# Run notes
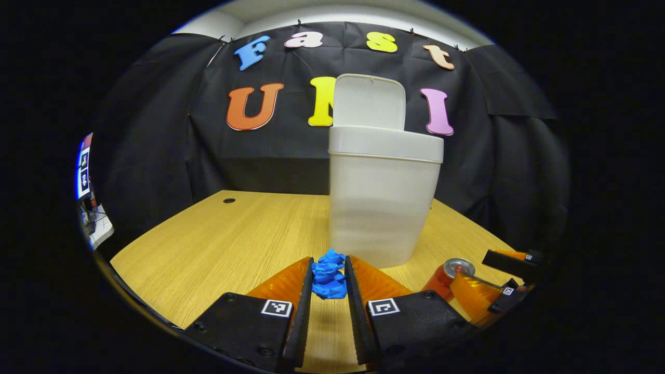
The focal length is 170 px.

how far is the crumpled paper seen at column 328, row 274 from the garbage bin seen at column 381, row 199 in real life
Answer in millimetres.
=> around 153 millimetres
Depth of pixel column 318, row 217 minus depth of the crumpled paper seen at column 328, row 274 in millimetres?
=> around 393 millimetres
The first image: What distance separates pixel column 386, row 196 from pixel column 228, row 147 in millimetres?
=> around 748 millimetres
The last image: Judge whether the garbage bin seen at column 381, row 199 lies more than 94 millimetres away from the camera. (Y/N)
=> Y
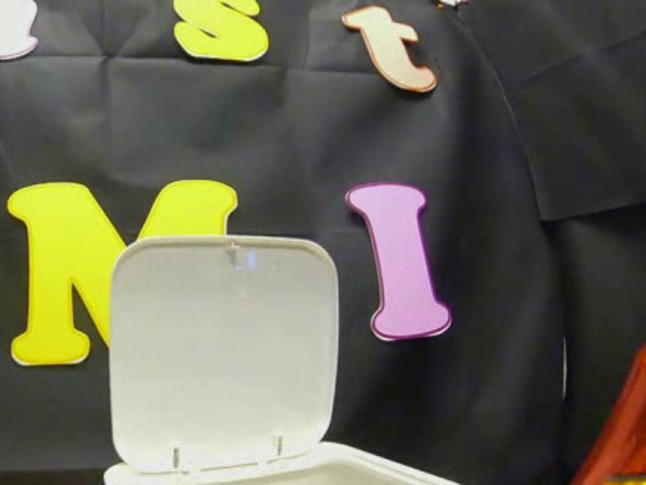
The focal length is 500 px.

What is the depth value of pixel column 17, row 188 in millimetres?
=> around 585 millimetres
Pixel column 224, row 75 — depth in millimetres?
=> around 808 millimetres
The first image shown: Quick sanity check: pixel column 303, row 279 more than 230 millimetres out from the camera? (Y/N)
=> N
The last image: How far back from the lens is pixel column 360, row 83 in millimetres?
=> around 910 millimetres
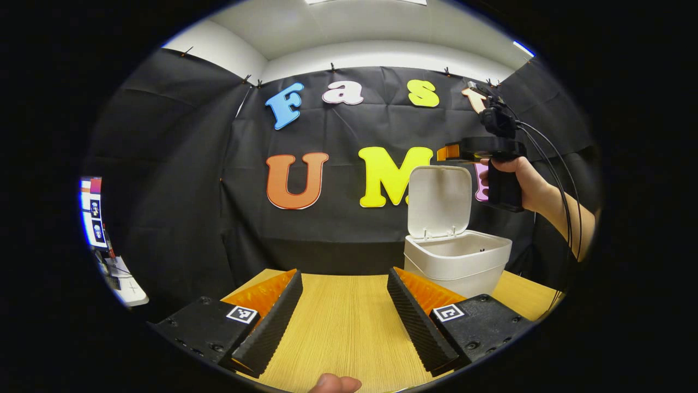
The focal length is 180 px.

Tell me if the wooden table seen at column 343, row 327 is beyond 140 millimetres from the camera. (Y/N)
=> Y
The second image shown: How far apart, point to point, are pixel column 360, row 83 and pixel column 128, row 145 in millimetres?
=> around 471 millimetres
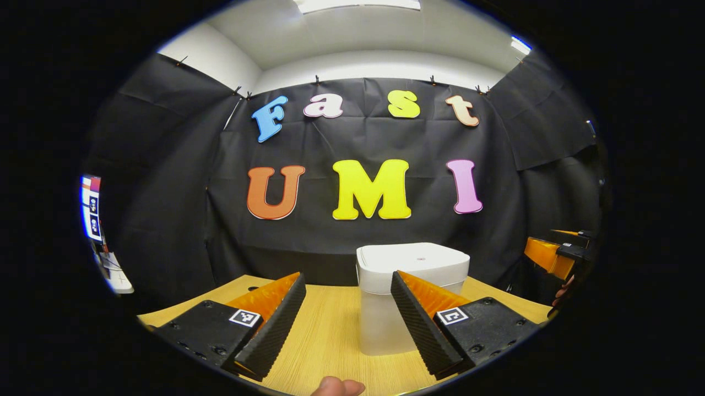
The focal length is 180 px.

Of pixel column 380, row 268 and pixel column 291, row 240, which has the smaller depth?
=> pixel column 380, row 268
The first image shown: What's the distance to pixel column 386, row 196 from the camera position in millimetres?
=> around 234 millimetres
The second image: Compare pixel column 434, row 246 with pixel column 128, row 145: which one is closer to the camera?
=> pixel column 128, row 145
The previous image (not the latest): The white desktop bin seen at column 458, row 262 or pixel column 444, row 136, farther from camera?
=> pixel column 444, row 136
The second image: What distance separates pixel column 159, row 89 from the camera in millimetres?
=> around 746 millimetres
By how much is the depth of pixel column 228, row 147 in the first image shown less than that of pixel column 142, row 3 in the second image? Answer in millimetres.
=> 127 millimetres
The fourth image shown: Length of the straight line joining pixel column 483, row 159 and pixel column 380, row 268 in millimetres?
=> around 853 millimetres
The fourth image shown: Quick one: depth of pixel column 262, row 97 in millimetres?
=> around 810 millimetres
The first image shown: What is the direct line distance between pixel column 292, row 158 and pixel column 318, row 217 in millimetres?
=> around 333 millimetres
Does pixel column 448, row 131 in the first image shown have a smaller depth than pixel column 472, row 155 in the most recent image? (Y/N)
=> Y
